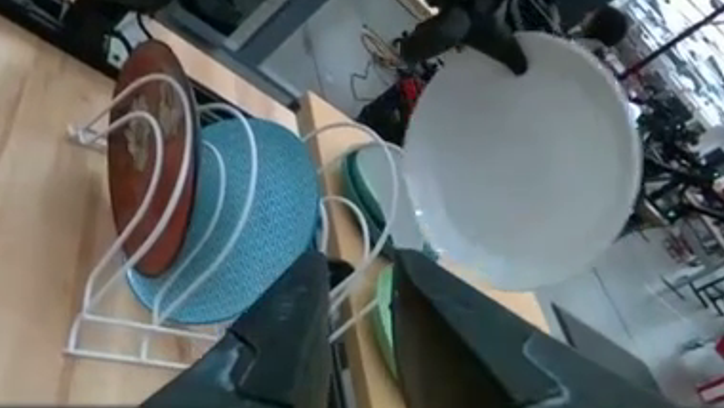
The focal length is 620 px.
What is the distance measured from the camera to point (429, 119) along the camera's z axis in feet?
2.086

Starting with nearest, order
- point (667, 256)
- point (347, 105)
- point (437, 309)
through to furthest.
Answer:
1. point (437, 309)
2. point (347, 105)
3. point (667, 256)

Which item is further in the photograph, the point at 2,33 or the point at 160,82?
the point at 2,33

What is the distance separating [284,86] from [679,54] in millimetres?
2691

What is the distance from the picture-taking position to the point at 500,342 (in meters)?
0.075

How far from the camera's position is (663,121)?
12.108 feet

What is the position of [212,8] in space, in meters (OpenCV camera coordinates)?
(-0.676, -0.881, 2.710)

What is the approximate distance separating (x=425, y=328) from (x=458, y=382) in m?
0.011

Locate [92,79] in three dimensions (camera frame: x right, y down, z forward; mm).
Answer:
(-326, -151, 713)

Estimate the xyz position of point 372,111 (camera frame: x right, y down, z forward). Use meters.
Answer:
(0.047, -0.500, 3.367)

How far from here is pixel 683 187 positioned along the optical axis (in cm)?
365.3

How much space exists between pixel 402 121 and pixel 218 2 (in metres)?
1.084

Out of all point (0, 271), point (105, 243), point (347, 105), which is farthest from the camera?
point (347, 105)

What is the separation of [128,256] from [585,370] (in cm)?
52.2

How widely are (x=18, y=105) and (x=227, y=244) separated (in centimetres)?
27.9

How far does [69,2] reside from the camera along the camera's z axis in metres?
0.723

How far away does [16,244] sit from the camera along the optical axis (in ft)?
1.673

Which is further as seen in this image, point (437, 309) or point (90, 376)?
point (90, 376)

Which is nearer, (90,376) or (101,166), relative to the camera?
(90,376)

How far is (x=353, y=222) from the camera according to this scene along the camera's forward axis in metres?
1.023

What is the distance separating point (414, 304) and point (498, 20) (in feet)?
1.588

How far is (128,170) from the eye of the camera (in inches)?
21.62

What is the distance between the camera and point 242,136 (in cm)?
57.1
